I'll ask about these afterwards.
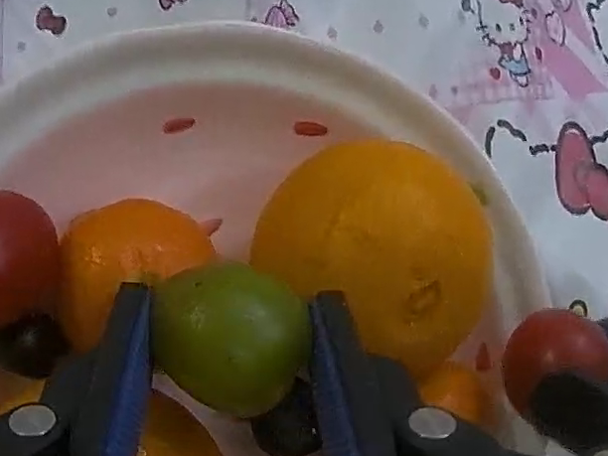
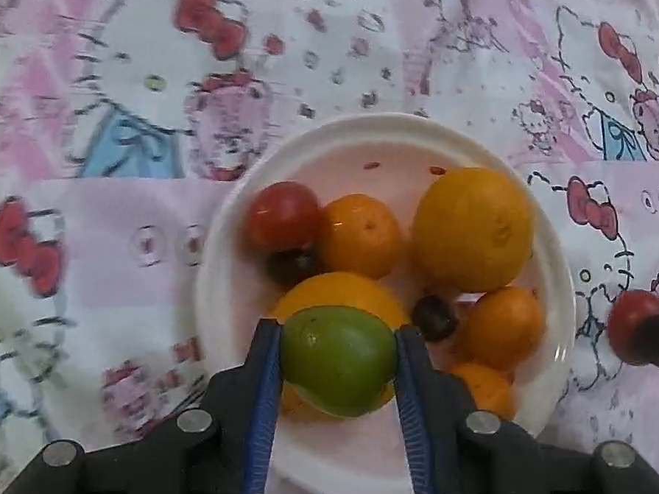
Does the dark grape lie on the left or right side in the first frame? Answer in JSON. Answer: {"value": "left"}
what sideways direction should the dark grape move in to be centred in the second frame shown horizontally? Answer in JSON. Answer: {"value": "left"}
